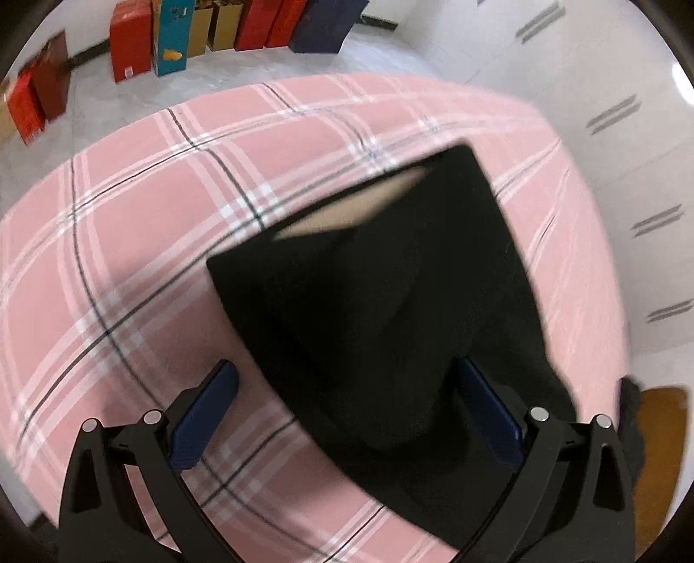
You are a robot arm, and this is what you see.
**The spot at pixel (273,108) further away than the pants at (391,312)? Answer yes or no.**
Yes.

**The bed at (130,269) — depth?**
8.1 cm.

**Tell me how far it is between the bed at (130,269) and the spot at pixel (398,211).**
13.1 cm.

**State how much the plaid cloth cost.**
Can't tell from the photo.

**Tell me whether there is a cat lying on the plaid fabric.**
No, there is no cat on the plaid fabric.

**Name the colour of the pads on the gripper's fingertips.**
Dark blue.

